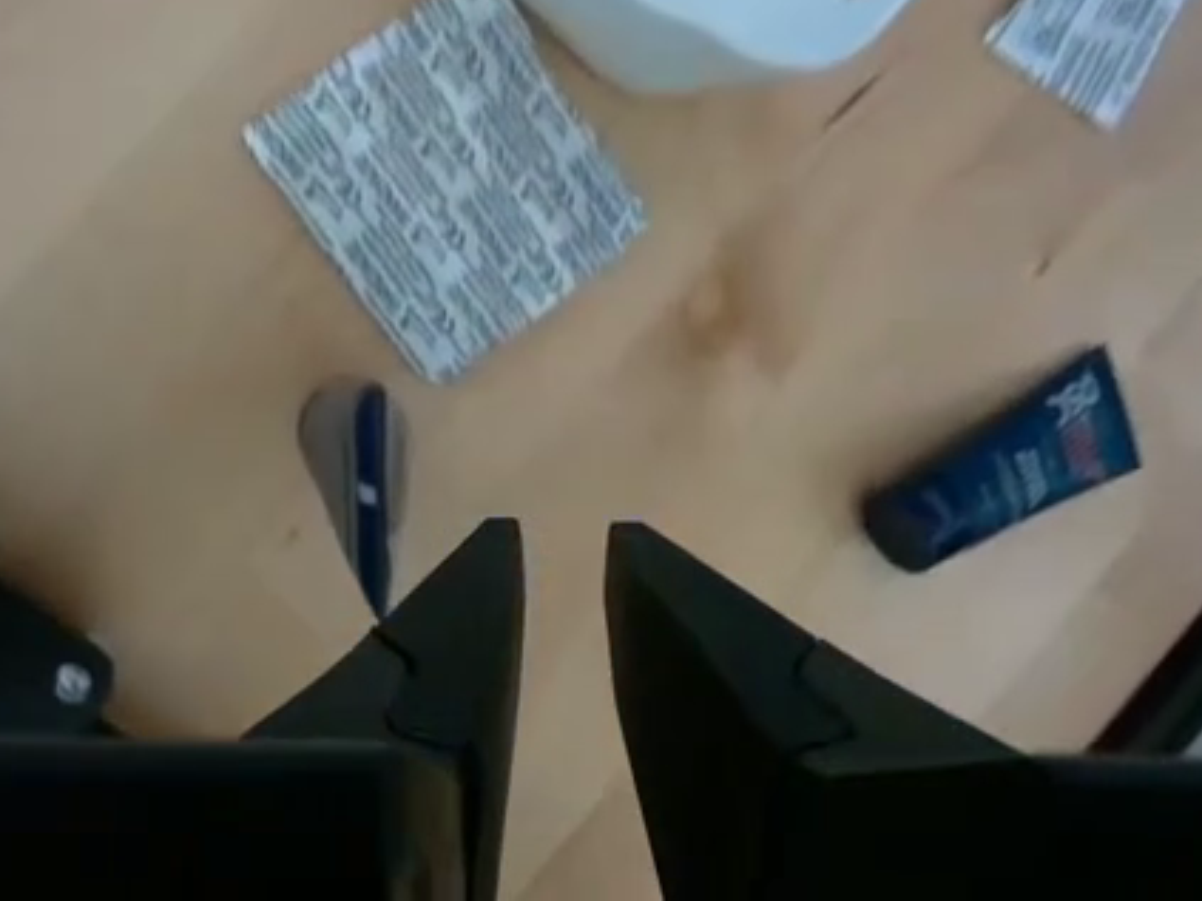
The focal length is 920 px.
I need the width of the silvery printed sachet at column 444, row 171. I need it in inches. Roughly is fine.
3 inches

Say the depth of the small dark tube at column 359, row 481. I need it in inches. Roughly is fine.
10 inches

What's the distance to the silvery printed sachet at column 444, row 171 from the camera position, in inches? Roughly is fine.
10 inches

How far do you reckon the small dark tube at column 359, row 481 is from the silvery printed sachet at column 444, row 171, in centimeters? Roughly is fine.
9 centimeters

